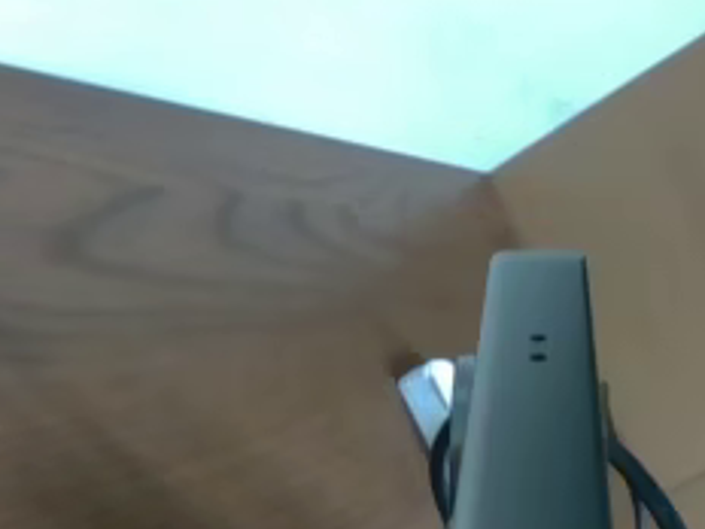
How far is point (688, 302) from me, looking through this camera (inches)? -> Depth: 39.5 in.
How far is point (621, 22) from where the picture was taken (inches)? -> 34.7 in from the camera.
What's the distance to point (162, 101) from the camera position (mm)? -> It's 665 mm away.
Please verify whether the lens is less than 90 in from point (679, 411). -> yes
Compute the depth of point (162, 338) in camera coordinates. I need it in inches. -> That's 21.2 in.
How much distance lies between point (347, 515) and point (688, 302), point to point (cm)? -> It's about 56.4 cm.
